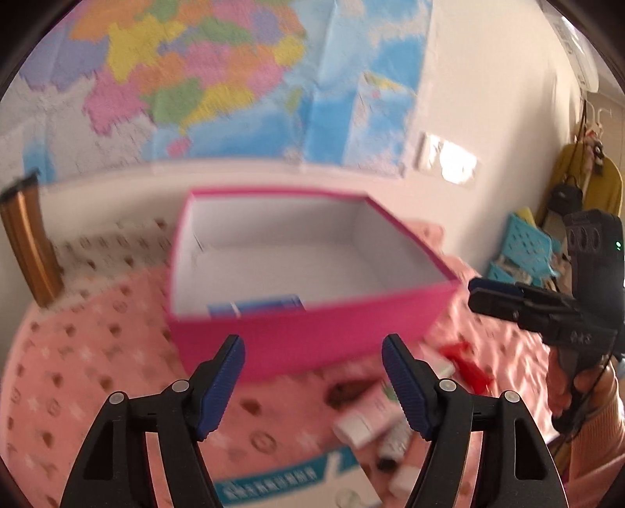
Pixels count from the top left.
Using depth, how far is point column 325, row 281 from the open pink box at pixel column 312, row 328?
I'd say 0.179 m.
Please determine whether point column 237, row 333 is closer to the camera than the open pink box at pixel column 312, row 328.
yes
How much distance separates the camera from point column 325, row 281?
Roughly 0.357 m from the viewpoint.
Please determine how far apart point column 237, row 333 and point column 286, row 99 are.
Around 0.334 m.
